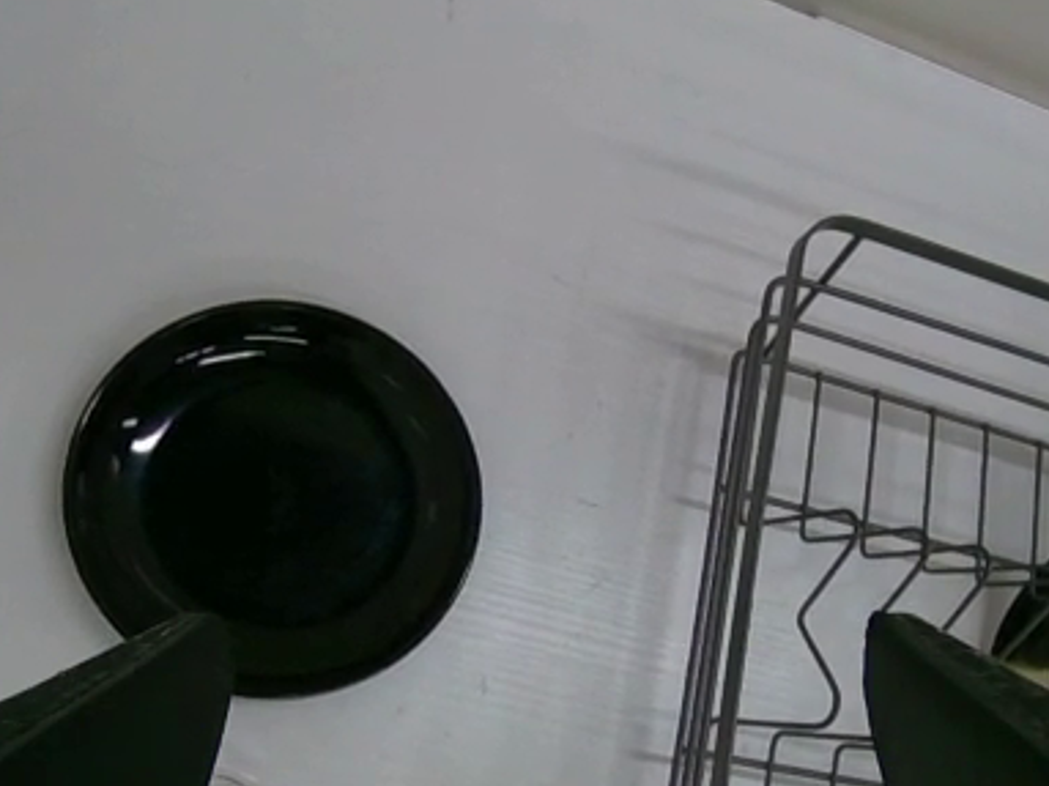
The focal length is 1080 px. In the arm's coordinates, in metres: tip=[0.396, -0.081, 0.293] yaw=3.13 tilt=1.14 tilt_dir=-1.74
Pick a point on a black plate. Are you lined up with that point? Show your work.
Black plate: at (275, 497)
Going straight down, the gripper lands at: (332, 717)
Error right in the image ≈ -0.026 m
Error up in the image ≈ 0.082 m
Image right, in the arm's axes = (cos(yaw), sin(yaw)) = (cos(3.13), sin(3.13)) = (-1.000, 0.012)
Image up, in the arm's axes = (-sin(yaw), cos(yaw)) = (-0.012, -1.000)
Move = error right × image right + error up × image up = -0.026 × (-1.000, 0.012) + 0.082 × (-0.012, -1.000) = (0.025, -0.082) m
Goal = tip + move = (0.396, -0.081) + (0.025, -0.082) = (0.421, -0.163) m
Distance to move = √(0.025² + (-0.082)²) = 0.086 m
Lined up (within 0.02 m)? 0.086 ≥ 0.02, so no
